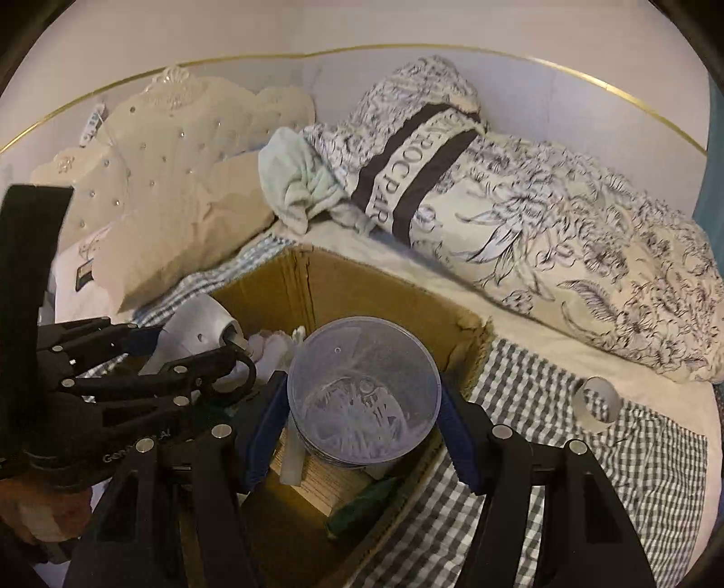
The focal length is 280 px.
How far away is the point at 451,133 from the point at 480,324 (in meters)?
0.404

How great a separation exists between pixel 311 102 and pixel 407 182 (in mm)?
1346

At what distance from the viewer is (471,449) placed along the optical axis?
7.0 cm

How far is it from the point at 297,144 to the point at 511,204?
0.517 metres

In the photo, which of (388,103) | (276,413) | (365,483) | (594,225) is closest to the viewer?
(276,413)

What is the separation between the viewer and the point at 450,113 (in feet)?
1.490

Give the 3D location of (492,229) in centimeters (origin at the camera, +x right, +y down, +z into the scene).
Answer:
(20.4, -11.6, 39.0)

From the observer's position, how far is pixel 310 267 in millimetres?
311

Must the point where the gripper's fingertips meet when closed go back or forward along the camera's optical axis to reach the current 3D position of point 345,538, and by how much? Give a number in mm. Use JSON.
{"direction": "forward", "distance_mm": 19}

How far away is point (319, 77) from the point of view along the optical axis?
1197mm

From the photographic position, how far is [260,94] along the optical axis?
1.067 m

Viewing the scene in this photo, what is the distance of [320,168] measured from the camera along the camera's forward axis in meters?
0.599

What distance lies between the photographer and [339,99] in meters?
1.224

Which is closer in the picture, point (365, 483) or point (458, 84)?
point (365, 483)

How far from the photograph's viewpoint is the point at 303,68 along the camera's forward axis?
118.9 cm

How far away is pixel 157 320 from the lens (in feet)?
1.233

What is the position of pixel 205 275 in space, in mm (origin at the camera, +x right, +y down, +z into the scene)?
(-296, -53, 468)

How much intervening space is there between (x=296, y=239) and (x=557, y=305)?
543 millimetres

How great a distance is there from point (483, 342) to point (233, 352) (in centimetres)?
17.8

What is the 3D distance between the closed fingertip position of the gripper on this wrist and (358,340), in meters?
0.026

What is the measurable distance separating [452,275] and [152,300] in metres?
0.562

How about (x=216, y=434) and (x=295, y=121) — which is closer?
(x=216, y=434)

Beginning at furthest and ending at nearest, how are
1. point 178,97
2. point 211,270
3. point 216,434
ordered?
1. point 178,97
2. point 211,270
3. point 216,434

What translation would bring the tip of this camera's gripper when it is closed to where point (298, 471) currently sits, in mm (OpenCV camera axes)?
(-55, 107, 75)

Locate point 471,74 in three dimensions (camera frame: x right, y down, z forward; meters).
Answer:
(0.444, -0.927, 0.779)

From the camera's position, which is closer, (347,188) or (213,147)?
(347,188)

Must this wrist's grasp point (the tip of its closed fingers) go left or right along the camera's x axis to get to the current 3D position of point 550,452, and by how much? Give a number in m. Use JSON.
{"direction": "right", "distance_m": 0.057}
